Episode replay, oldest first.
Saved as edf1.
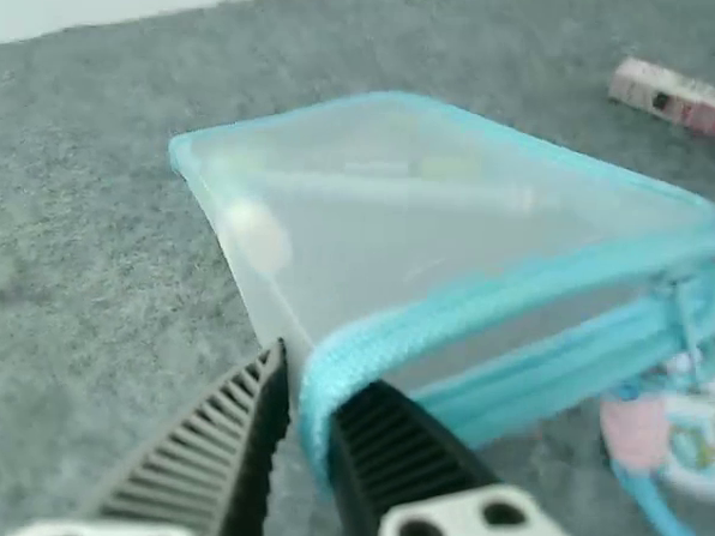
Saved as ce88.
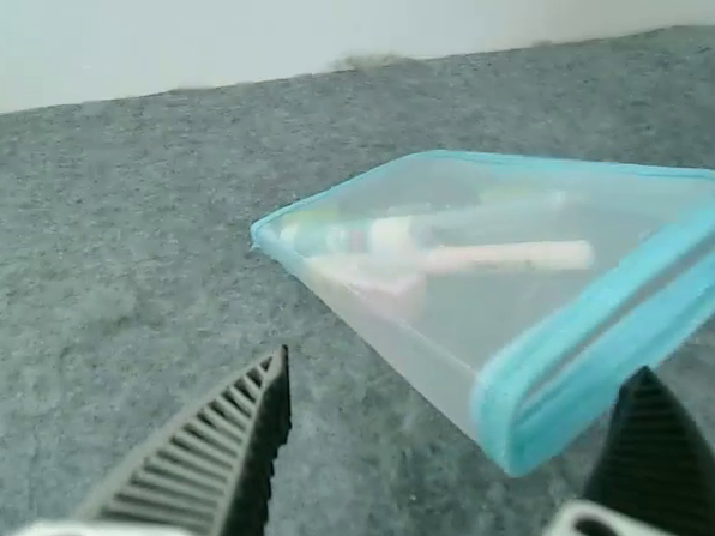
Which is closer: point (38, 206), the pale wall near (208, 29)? The nearer one is point (38, 206).
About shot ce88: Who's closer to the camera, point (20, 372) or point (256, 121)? It's point (20, 372).
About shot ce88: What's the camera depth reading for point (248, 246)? It's 34.8 cm away.
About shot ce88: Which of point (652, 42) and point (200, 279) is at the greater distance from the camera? Point (652, 42) is further away.
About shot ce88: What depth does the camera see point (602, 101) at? Somewhere near 42.7 cm.
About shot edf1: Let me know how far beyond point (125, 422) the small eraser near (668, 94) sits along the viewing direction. That's about 8.8 cm.
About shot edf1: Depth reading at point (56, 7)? Point (56, 7) sits about 40.1 cm away.
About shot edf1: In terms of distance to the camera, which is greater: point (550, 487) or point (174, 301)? That would be point (174, 301).
